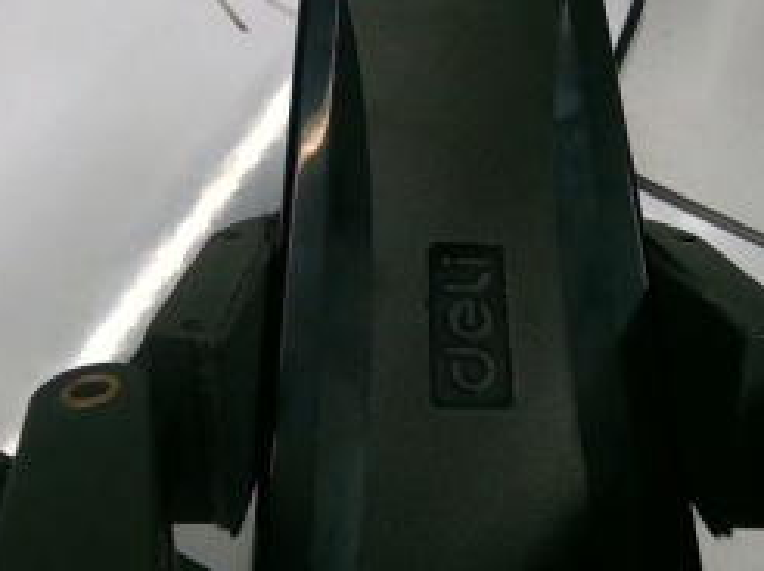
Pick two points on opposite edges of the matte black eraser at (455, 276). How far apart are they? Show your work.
True span ≈ 4.2 cm
Endpoints: (284, 276), (641, 276)
Apparent span = 641 - 284 = 357 px
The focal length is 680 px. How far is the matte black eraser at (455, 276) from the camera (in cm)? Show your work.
Distance = focal length × true span / apparent span = 680 × 4.2 / 357 = 8.0 cm
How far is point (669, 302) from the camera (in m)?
0.077
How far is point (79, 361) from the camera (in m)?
0.131
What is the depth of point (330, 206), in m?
0.081
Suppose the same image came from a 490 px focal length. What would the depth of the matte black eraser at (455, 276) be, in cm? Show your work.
Distance = focal length × true span / apparent span = 490 × 4.2 / 357 = 5.8 cm
